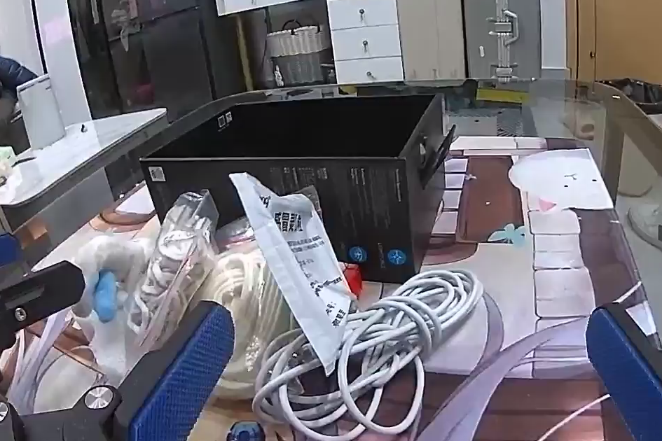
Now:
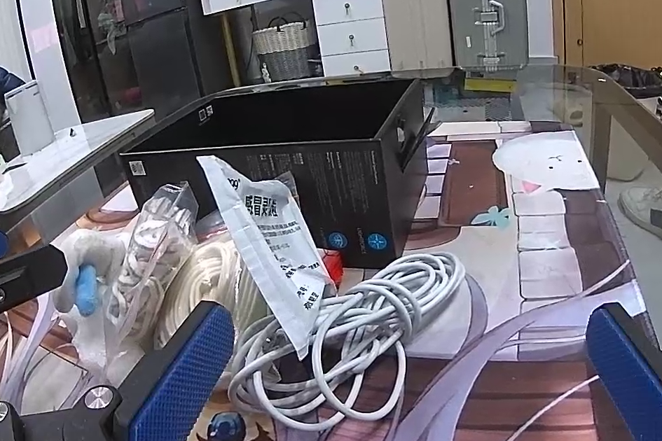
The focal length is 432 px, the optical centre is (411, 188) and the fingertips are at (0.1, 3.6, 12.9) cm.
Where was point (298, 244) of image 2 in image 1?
[321, 259]
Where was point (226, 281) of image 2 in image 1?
[249, 293]
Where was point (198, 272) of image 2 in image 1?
[221, 282]
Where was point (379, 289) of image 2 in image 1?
[400, 305]
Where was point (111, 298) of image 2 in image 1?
[133, 306]
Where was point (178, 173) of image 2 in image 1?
[199, 181]
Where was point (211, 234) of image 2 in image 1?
[232, 243]
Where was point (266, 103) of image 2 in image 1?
[287, 113]
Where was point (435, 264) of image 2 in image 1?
[453, 281]
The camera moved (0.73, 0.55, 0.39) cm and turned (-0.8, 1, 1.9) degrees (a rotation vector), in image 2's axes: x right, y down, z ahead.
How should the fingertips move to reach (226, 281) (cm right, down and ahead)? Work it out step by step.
Match in image 1: (249, 293)
Lens distortion: too large to triangulate
Estimated depth ≈ 16.9 cm
Right of the camera ≈ -7.9 cm
Down from the camera ≈ 4.0 cm
From the fingertips = (right, down, depth) - fingertips = (-7.9, 4.0, 16.9) - (0.1, 3.6, 12.9) = (-8.0, 0.4, 4.0) cm
Between the fingers? no
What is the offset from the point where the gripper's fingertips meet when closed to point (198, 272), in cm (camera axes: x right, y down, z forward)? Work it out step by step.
Match in image 1: (221, 282)
Lens distortion: too large to triangulate
Estimated depth ≈ 17.6 cm
Right of the camera ≈ -9.7 cm
Down from the camera ≈ 3.8 cm
From the fingertips = (right, down, depth) - fingertips = (-9.7, 3.8, 17.6) - (0.1, 3.6, 12.9) = (-9.8, 0.2, 4.7) cm
Between the fingers? no
